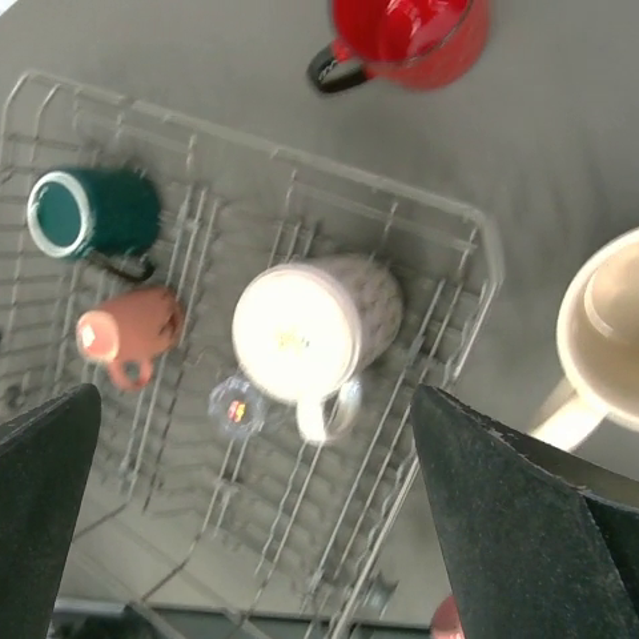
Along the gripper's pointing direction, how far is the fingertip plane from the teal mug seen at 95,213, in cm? Close to 27.7 cm.
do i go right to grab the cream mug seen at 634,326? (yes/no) yes
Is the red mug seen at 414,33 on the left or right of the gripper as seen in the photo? Confirmed: right.
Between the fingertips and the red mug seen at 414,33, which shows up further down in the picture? The fingertips are further down in the picture.
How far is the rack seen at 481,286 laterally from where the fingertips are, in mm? Roughly 162 mm right.
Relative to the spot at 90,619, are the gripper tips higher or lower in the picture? The gripper tips are higher in the picture.
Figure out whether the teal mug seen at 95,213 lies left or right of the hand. My answer: left.
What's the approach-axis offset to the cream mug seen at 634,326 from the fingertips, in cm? 13.5 cm.
